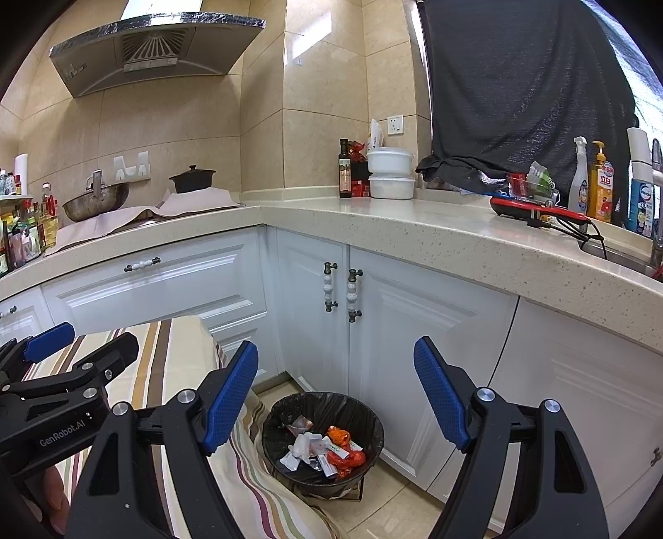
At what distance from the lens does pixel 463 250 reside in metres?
0.301

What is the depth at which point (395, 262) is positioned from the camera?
0.438m

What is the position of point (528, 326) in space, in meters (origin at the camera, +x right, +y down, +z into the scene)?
(0.263, 0.064, 0.270)

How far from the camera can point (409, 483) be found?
24.09 inches

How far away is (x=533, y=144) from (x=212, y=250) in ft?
3.726

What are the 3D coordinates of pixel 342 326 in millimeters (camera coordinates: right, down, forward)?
(17, 118, 618)

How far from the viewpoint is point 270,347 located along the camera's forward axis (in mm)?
974

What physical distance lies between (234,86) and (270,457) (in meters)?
1.608

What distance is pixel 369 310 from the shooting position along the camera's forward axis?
20.79 inches

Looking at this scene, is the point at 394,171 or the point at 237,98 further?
the point at 237,98

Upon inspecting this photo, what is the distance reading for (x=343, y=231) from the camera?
485mm

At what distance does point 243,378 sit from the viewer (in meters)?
0.100

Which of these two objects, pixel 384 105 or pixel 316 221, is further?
pixel 384 105

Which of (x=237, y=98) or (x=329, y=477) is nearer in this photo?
(x=329, y=477)

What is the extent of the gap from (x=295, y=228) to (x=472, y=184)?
623mm

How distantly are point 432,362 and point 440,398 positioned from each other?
0.017 metres

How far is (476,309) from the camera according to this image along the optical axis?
1.095 feet
